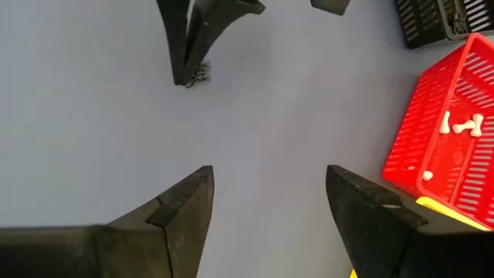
camera range to the red basket at (443,155): 26.0 centimetres
lateral correction for the red basket at (443,155): Right
